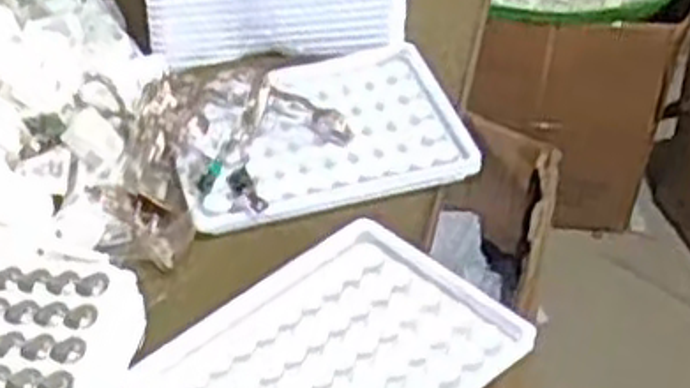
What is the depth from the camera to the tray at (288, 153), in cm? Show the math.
Opposite edges: (182, 176), (458, 116)
Actual size across the view ≈ 13.2 cm
Apparent size = √((458 - 182)² + (176 - 116)²) = 282 px
Focal length ≈ 1110 px
Distance = focal length × actual size / apparent size = 1110 × 13.2 / 282 = 52.0 cm
